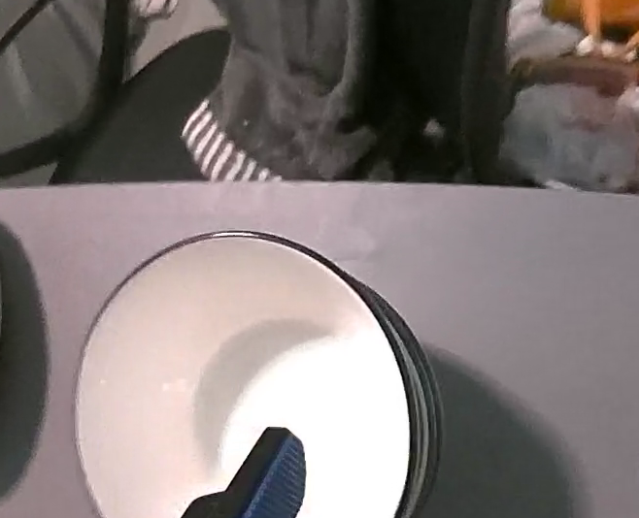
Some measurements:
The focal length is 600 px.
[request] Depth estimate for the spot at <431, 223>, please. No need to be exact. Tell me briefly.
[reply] The estimated depth of the spot at <431, 223> from the camera is 254 millimeters.
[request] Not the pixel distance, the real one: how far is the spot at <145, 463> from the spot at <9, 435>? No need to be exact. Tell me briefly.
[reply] The straight-line distance between the spot at <145, 463> and the spot at <9, 435> is 178 millimeters.
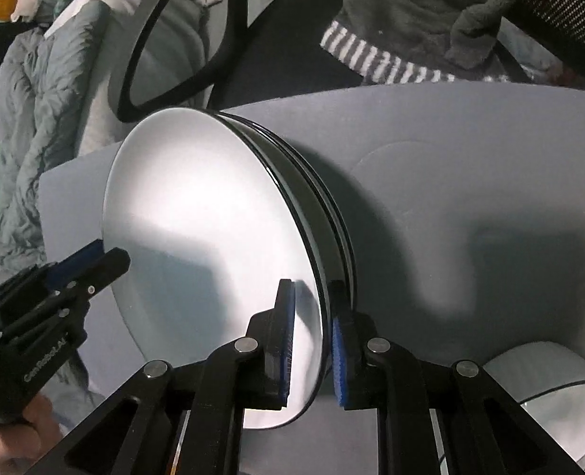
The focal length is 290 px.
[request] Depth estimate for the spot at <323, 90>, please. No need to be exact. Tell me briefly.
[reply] The estimated depth of the spot at <323, 90> from the camera is 334 millimeters.
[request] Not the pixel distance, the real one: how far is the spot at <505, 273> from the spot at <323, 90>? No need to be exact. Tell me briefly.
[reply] The straight-line distance between the spot at <505, 273> and the spot at <323, 90> is 303 millimeters.
